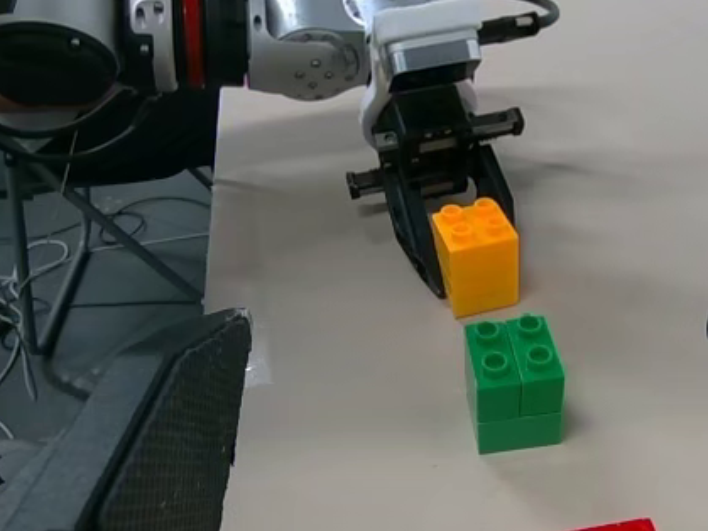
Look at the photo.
- Check if the spot at (63, 54) is closer to camera than the spot at (151, 423).
A. Yes
B. No
- B
- So how far is the spot at (274, 39) from the spot at (63, 54)?
A. 0.216m
B. 0.102m
C. 0.459m
- B
- distance from camera to the spot at (24, 73)?
A. 0.517m
B. 0.141m
C. 0.336m
D. 0.218m
- C
- At what distance from the camera does the spot at (610, 213) appear?
A. 0.161m
B. 0.339m
- B
- In this picture, how far from the camera is the spot at (332, 232)?
A. 0.204m
B. 0.653m
C. 0.365m
D. 0.114m
- C
- How far away does the spot at (695, 110) sit from the point where this was shot?
A. 0.060m
B. 0.114m
C. 0.217m
D. 0.412m
- D
- Give me the range from the camera to the spot at (274, 39).
A. 0.174m
B. 0.357m
- B
- How far is it from the spot at (24, 73) over to the spot at (151, 423)?
A. 0.319m
B. 0.224m
- A
